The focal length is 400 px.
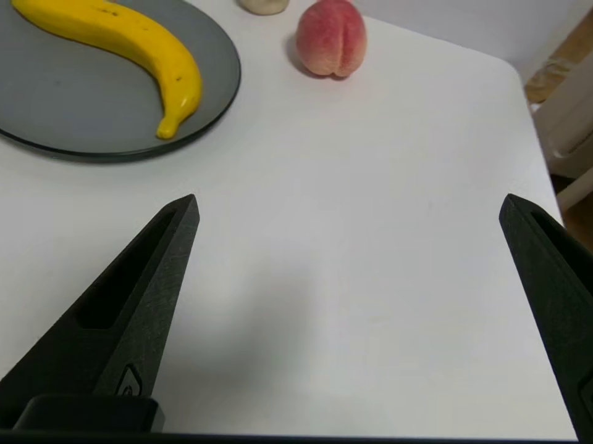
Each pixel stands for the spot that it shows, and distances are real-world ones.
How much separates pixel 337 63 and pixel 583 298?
394mm

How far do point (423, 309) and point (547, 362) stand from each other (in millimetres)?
114

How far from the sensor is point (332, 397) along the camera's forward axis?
26.5cm

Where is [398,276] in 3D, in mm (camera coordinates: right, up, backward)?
(85, -46, -332)

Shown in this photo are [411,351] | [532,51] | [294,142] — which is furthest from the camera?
[532,51]

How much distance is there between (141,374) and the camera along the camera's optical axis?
3.50 inches

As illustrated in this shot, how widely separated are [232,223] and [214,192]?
1.31 inches

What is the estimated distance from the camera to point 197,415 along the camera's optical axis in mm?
241

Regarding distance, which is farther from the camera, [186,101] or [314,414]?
[186,101]

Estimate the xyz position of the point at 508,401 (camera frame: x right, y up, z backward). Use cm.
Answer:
(15.9, -13.5, -29.2)

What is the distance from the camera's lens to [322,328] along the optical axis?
0.955ft

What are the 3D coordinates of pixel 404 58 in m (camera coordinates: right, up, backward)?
(0.138, 0.210, -0.510)

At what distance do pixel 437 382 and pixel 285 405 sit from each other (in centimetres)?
11.4

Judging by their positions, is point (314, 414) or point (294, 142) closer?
point (314, 414)

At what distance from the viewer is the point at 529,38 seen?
53.9cm

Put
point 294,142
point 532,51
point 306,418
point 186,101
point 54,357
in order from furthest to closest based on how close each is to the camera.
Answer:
point 532,51 → point 294,142 → point 186,101 → point 306,418 → point 54,357

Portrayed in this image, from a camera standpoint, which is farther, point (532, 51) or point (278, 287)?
point (532, 51)

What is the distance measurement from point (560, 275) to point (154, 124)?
12.91 inches

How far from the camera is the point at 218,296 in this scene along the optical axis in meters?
0.287

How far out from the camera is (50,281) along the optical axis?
0.266 m

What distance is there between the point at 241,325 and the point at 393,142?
254 mm

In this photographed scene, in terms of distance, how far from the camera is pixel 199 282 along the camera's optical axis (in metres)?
0.290

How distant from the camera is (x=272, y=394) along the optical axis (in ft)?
0.844
